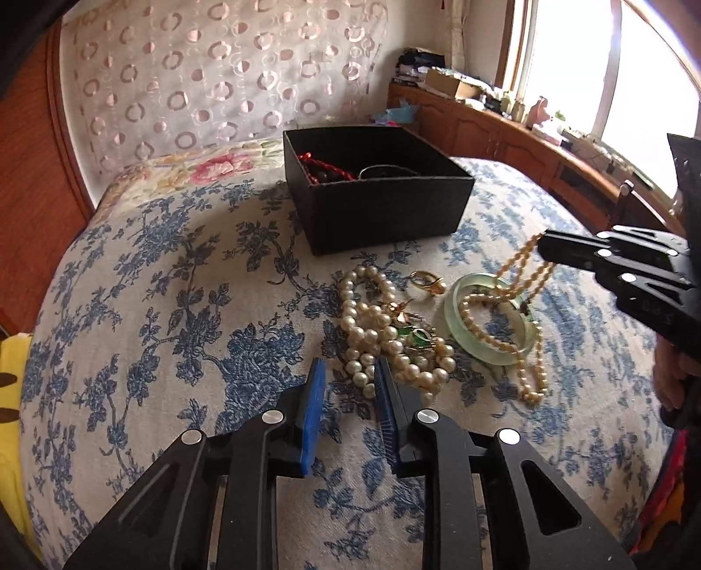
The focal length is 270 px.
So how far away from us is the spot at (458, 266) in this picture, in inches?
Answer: 7.7 inches
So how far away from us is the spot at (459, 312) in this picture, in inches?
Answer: 6.6 inches
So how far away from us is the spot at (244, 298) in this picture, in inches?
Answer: 6.4 inches
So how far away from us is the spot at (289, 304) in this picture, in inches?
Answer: 6.4 inches
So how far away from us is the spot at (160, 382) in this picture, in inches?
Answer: 4.8 inches
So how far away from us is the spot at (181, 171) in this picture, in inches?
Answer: 35.4 inches
